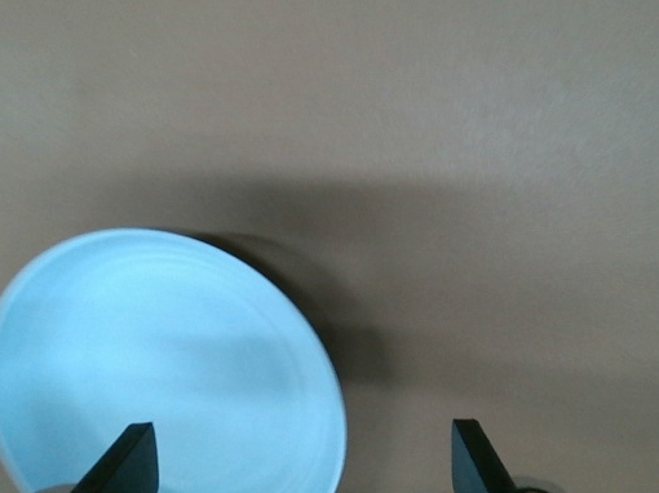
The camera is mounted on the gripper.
sensor-to-point <443, 368> distance ... 254 mm.
point <337, 398> / the blue plate at <160, 389> distance ... 105 mm.
the blue plate at <160, 389> depth value ... 283 mm.
dist point <601, 449> to point <596, 422> ... 15 mm.
